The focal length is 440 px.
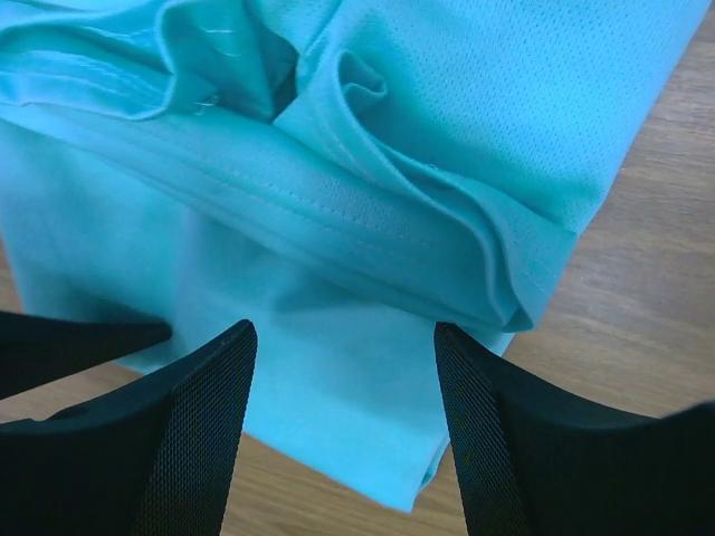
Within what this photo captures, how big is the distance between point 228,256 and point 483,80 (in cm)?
11.0

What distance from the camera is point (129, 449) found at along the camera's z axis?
0.069 m

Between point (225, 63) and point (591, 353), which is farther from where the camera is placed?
point (591, 353)

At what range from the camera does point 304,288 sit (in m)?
0.167

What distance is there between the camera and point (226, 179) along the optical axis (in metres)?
0.144

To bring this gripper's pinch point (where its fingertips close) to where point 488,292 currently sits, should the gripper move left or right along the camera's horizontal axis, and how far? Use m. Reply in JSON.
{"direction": "right", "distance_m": 0.046}

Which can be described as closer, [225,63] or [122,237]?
[225,63]

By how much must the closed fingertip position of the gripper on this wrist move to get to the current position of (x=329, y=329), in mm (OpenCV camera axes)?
(-6, 4, 24)

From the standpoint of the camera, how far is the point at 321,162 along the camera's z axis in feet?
0.453

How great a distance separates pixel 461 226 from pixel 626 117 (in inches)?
2.10

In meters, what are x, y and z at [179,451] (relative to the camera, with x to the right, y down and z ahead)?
(-0.036, 0.036, 0.087)

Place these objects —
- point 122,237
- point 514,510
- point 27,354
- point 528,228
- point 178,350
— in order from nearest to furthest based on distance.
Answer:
point 514,510 < point 528,228 < point 27,354 < point 122,237 < point 178,350

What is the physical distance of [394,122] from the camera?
0.139 meters

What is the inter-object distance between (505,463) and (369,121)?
10.6cm

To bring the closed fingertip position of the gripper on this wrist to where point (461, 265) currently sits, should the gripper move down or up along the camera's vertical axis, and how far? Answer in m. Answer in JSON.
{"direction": "up", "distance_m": 0.021}

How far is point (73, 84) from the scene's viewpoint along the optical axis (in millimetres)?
147

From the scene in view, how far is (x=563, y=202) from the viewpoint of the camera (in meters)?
0.132

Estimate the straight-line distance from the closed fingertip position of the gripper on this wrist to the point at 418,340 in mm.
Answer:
32

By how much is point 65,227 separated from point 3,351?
0.058 metres

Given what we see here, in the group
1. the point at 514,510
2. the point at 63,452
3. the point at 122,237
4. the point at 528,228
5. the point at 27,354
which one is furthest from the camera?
the point at 122,237

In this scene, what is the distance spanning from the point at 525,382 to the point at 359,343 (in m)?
0.089

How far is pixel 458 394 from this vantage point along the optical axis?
0.377ft

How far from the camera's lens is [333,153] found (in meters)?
0.134

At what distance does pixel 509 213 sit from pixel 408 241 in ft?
0.103

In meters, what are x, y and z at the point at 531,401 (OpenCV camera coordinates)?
(0.031, 0.024, 0.079)

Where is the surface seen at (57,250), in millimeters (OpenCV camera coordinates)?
(-134, -9, 191)

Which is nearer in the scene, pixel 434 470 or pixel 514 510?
pixel 514 510
